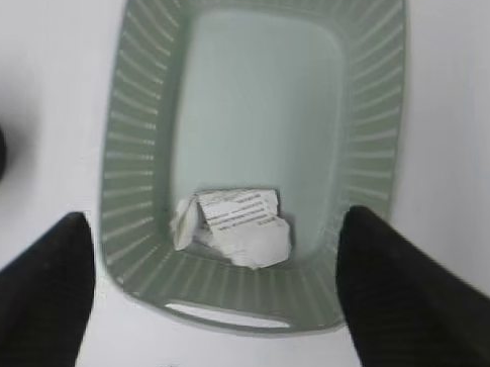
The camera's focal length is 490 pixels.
how far sideways is the waste paper seen at (x=234, y=226) from the tool tip
Use meters. Use a full sentence.
Answer:
The side offset from the fingertips to the waste paper seen at (x=234, y=226) works out to 0.014 m right.
Teleop check — nudging the hand 0.1 m forward, would it still be short of the waste paper seen at (x=234, y=226)?
Answer:
yes
